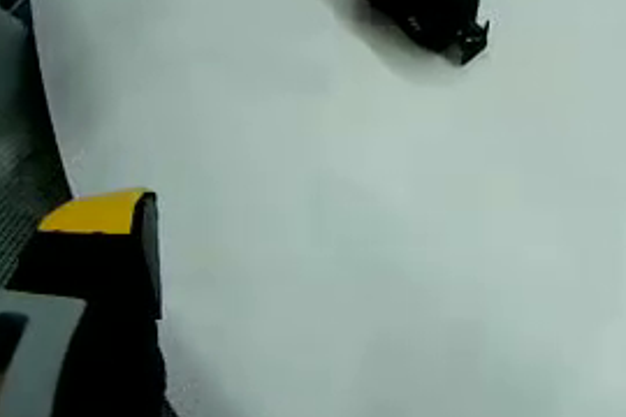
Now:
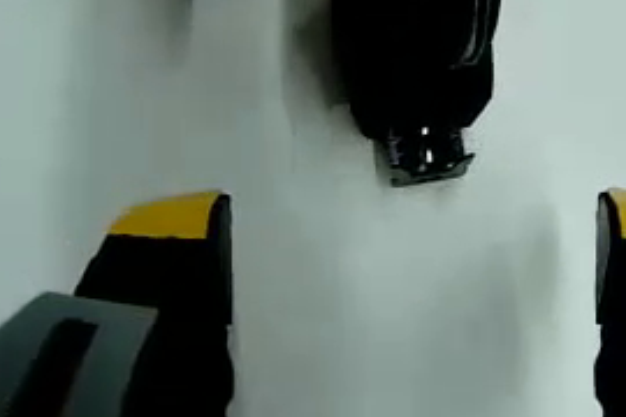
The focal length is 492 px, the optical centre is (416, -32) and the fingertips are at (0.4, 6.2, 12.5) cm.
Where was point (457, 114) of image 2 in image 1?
[472, 14]
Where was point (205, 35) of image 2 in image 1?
[297, 66]
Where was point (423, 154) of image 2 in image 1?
[467, 40]
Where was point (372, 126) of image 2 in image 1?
[436, 47]
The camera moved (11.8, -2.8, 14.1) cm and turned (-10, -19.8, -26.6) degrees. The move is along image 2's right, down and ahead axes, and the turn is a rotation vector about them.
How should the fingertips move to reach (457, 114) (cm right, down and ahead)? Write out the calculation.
Same point in image 1: (472, 14)
Lens distortion: small
Without the rotation = (472, 14) rotated by (10, 19.8, 26.6) degrees = (642, -6)
Parallax in x = 642 - 457 = 185 px
Pixels from centre = 642 - 416 = 226 px
Depth = (focal length × move right - pixels from centre × move ahead) / parallax = (492 × 11.8 - 226 × 14.1) / 185 = (5805.6 - 3186.6) / 185 = 2619 / 185 = 14.2 cm
Right of the camera ≈ 1.2 cm
Down from the camera ≈ 4.4 cm
From the fingertips = (right, down, depth) - fingertips = (1.2, 4.4, 14.2) - (0.4, 6.2, 12.5) = (0.8, -1.8, 1.7) cm
Between the fingers? no
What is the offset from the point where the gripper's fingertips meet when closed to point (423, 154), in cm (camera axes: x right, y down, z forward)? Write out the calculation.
Same point in image 1: (467, 40)
Lens distortion: small
Without the rotation = (467, 40) rotated by (10, 19.8, 26.6) degrees = (622, 16)
Parallax in x = 622 - 423 = 199 px
Pixels from centre = 622 - 416 = 206 px
Depth = (focal length × move right - pixels from centre × move ahead) / parallax = (492 × 11.8 - 206 × 14.1) / 199 = (5805.6 - 2904.6) / 199 = 2901 / 199 = 14.6 cm
Right of the camera ≈ 0.2 cm
Down from the camera ≈ 5.8 cm
From the fingertips = (right, down, depth) - fingertips = (0.2, 5.8, 14.6) - (0.4, 6.2, 12.5) = (-0.2, -0.4, 2.1) cm
Between the fingers? no
